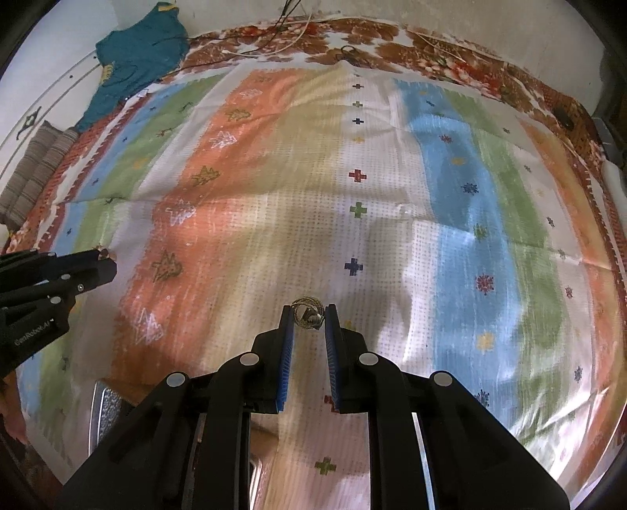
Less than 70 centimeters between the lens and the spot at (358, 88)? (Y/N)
Y
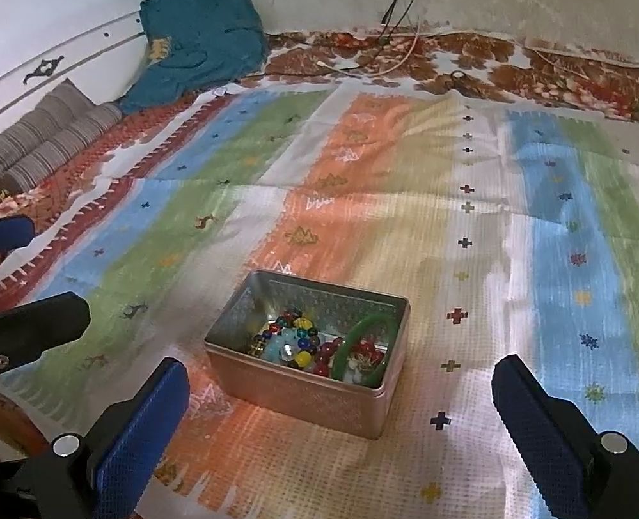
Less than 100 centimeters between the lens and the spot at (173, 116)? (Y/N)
Y
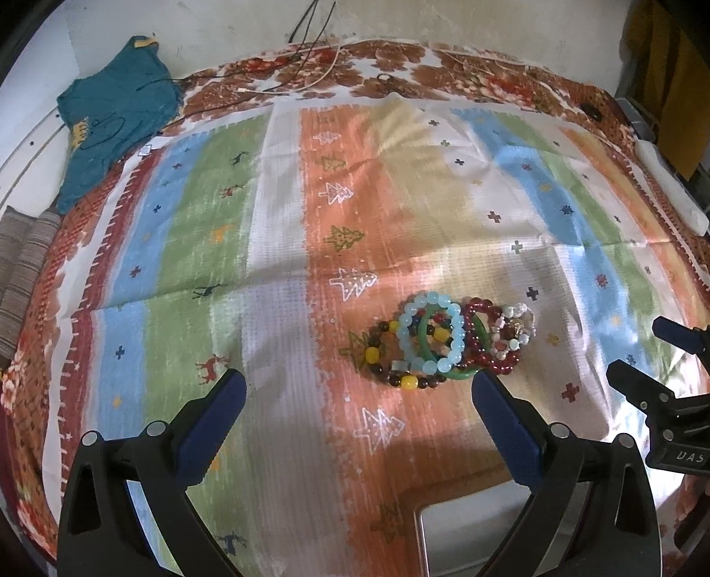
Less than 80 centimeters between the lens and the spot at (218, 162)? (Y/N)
Y
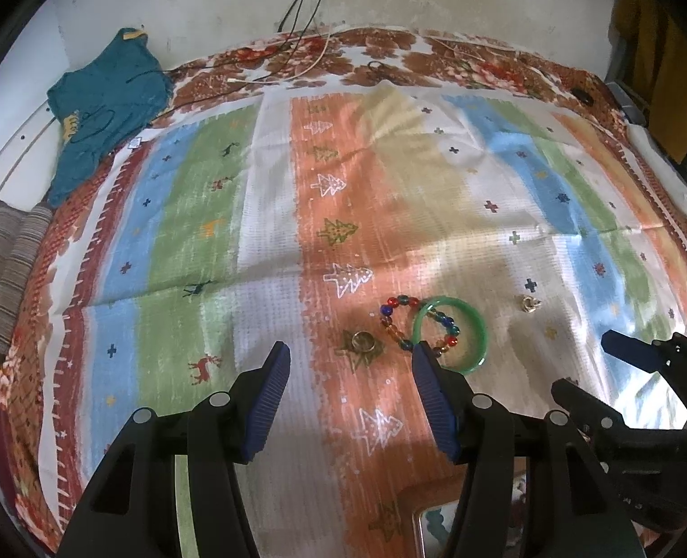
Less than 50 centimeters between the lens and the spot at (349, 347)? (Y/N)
Y
